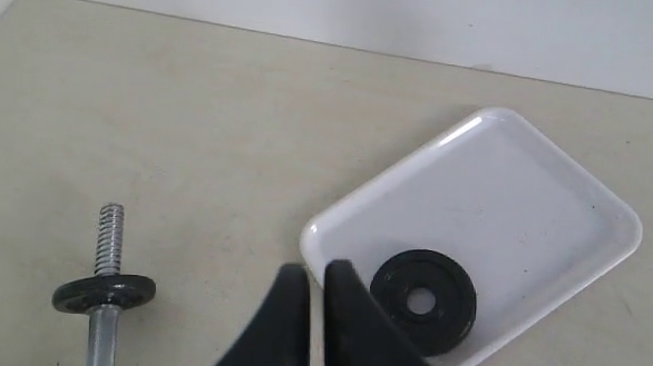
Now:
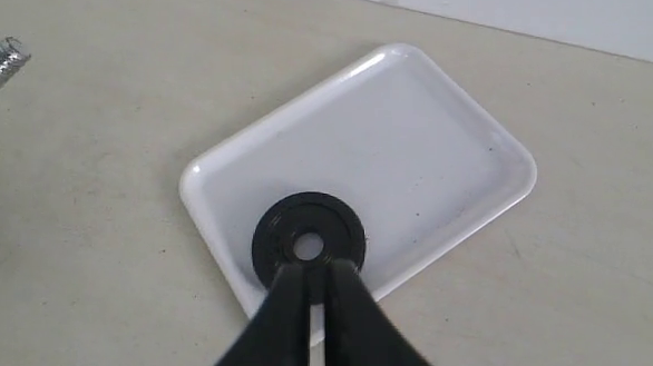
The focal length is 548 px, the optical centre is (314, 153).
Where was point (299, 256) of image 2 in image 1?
[413, 310]
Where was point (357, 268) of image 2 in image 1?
[469, 322]
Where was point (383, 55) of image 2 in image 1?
[481, 118]
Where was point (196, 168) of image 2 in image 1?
[313, 227]
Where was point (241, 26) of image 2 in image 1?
[345, 95]
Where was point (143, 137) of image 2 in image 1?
[265, 199]
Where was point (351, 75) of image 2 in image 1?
[451, 137]
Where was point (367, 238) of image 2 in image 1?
[476, 293]
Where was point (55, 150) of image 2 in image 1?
[191, 213]
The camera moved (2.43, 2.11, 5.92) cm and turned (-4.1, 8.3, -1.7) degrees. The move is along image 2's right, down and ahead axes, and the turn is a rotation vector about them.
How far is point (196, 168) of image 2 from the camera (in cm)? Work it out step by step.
Match in image 1: (313, 227)
Lens distortion: small
Corrected for the turn = (313, 227) rotated by (4.1, -8.3, 1.7) degrees = (232, 187)
Shift in x = 232 − 196 = 36 px
Pixels from centre = 232 − 314 = -82 px
Depth = (focal length × move right − pixels from centre × move ahead) ÷ shift = (548 × 2.43 − (-82) × 5.92) ÷ 36 = (1331.64 − (-485.44)) ÷ 36 = 1817.08 ÷ 36 = 50.5 cm
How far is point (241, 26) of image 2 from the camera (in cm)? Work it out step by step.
Match in image 1: (345, 95)
Lens distortion: small
Corrected for the turn = (345, 95) rotated by (4.1, -8.3, 1.7) degrees = (268, 55)
Shift in y = 55 − 26 = 29 px
Pixels from centre = 55 − 153 = -98 px
Depth = (focal length × move down − pixels from centre × move ahead) ÷ shift = (548 × 2.11 − (-98) × 5.92) ÷ 29 = (1156.28 − (-580.16)) ÷ 29 = 1736.44 ÷ 29 = 59.9 cm
